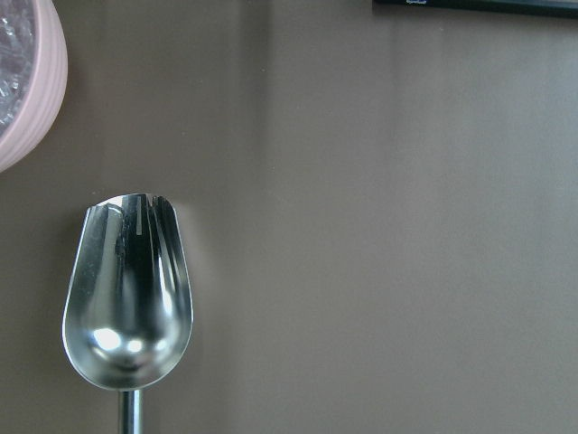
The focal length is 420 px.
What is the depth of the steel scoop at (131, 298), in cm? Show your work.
Physical size ~ 14.9 cm
Opposite edges: (114, 390), (151, 195)
Size in pixels = sqrt((151 - 114)**2 + (390 - 195)**2) = 198 px
Depth = focal length * physical size / size in pixels = 420 * 14.9 / 198 = 31.6 cm
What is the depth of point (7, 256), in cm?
34.8
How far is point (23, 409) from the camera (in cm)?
35.2
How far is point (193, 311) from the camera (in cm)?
34.8
